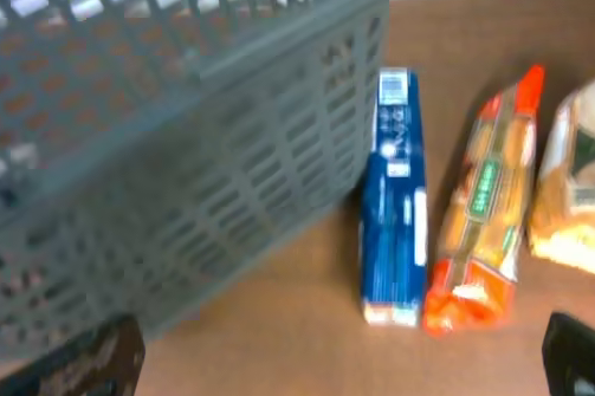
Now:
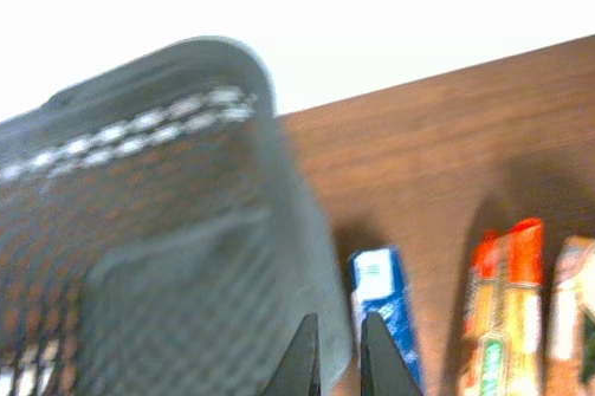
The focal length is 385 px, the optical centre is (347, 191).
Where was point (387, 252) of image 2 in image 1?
[407, 74]
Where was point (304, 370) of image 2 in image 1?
on the gripper
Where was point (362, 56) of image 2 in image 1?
out of view
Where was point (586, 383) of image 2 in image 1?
[575, 176]
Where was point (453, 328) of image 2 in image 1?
[451, 168]
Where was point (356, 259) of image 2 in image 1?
[382, 72]
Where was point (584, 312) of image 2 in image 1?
[577, 129]
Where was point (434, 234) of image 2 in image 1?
[444, 99]
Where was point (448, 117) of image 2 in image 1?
[470, 22]
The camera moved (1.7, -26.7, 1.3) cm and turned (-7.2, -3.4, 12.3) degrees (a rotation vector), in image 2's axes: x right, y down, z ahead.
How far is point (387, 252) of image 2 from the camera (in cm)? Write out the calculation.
In image 1: (407, 74)
Lens distortion: small
Without the rotation = (407, 74) rotated by (7.2, 3.4, -12.3) degrees = (401, 4)
Shift in y = 4 - 252 = -248 px
Pixels from centre = 4 - 191 = -187 px
Depth = (focal length * move down - pixels from centre * move ahead) / shift = (385 * (-26.7) - (-187) * 1.3) / (-248) = (-10279.5 - (-243.1)) / (-248) = -10036.4 / (-248) = 40.5 cm
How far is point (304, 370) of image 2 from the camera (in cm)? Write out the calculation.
In image 1: it moves with the camera, so can't triangulate
Estimated depth ≈ 6.5 cm
